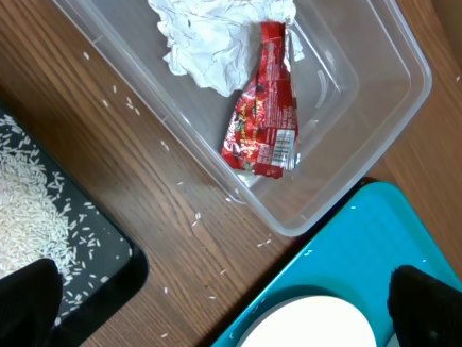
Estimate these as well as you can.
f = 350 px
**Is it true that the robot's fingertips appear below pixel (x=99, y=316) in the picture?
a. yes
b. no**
b. no

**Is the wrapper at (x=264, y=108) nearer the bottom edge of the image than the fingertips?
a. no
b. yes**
a. no

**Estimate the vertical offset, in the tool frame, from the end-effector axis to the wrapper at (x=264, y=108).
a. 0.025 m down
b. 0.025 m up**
a. 0.025 m down

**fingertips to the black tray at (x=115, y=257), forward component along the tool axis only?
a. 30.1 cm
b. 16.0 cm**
b. 16.0 cm

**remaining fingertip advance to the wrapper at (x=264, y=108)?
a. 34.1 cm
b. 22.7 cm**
b. 22.7 cm

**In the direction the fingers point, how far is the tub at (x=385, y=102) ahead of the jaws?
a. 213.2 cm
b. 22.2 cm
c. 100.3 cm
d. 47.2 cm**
b. 22.2 cm

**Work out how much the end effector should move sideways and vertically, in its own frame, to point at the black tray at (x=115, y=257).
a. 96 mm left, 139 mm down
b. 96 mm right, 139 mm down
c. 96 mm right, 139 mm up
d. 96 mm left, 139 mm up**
a. 96 mm left, 139 mm down

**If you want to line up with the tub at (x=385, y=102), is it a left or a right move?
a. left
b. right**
b. right

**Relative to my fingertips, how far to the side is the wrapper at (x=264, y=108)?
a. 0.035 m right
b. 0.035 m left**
a. 0.035 m right

